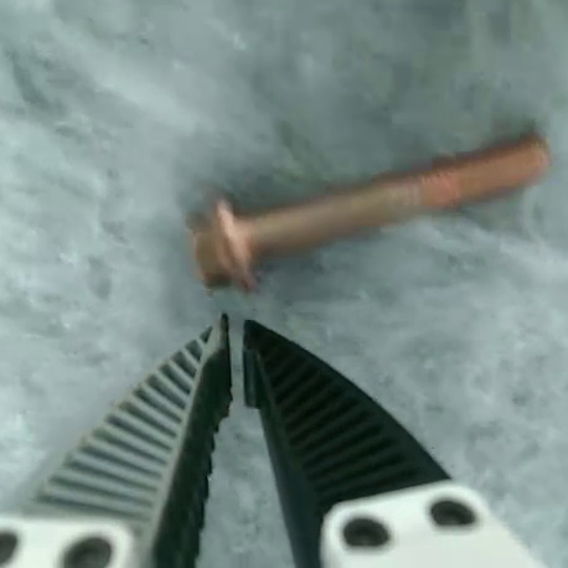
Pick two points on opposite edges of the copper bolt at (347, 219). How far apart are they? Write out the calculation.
Physical span ≈ 7.8 cm
Opposite edges: (193, 252), (539, 178)
Apparent span = √((539 - 193)² + (252 - 178)²) = 354 px
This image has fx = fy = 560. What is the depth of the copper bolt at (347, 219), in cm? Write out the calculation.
Depth = focal length × physical span / apparent span = 560 × 7.8 / 354 = 12.3 cm
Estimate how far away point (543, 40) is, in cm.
11.8
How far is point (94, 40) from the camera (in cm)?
11.4
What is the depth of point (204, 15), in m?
0.113
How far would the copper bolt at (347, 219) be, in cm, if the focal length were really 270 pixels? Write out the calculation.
Depth = focal length × physical span / apparent span = 270 × 7.8 / 354 = 5.9 cm
